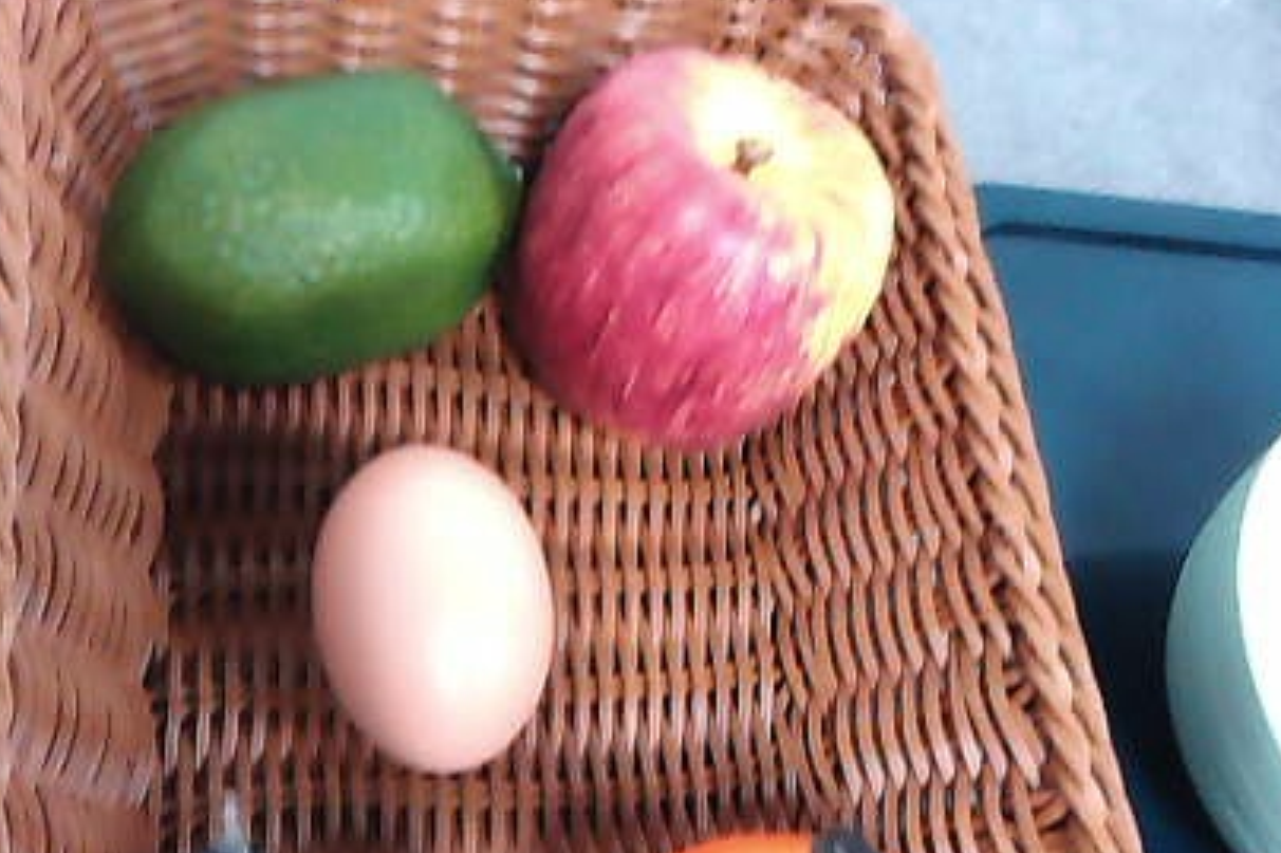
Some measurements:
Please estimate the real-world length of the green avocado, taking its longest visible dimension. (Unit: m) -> 0.079
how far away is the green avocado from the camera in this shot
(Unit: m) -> 0.253
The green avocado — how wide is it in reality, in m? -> 0.052
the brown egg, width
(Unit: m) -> 0.042
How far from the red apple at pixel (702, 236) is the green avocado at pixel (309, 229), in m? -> 0.070
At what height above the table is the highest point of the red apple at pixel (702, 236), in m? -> 0.083
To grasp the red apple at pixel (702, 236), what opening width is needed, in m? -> 0.068
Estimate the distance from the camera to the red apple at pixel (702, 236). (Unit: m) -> 0.257
